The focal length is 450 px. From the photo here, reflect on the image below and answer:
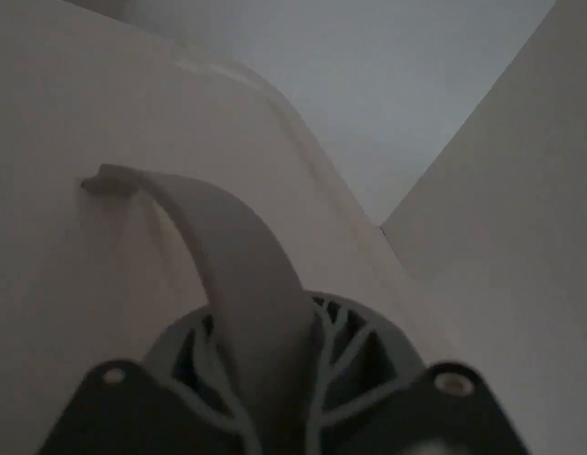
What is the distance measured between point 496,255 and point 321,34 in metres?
0.36

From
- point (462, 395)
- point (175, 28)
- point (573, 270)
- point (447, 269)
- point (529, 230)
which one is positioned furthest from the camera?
point (447, 269)

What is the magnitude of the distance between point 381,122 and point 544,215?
0.772ft

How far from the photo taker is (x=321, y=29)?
458 millimetres

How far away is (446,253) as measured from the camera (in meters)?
0.65

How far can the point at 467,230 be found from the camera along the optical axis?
0.62 m

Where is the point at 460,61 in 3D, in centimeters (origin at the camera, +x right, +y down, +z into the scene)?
(21.8, -21.1, 54.5)

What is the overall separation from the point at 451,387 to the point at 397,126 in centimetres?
55.9

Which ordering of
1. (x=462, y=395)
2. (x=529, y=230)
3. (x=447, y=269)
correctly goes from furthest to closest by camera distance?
(x=447, y=269), (x=529, y=230), (x=462, y=395)

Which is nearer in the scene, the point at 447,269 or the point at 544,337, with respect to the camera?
the point at 544,337

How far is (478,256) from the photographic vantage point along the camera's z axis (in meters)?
0.60

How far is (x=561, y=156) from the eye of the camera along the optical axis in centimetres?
50.8

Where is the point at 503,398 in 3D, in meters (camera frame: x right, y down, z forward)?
(0.262, 0.218, 0.552)

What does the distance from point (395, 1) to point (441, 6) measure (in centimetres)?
6.3

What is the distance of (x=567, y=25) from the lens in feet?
1.63

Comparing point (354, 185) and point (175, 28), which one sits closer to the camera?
point (175, 28)

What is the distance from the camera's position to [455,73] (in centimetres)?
55.7

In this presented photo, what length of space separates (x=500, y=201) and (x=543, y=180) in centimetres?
6.5

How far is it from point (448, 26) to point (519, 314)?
364 mm

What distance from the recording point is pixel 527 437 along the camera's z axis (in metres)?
0.52

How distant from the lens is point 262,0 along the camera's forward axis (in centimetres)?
41.6

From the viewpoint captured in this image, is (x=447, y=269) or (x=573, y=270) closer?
(x=573, y=270)

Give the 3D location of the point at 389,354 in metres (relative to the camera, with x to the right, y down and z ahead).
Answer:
(0.020, 0.027, 0.094)
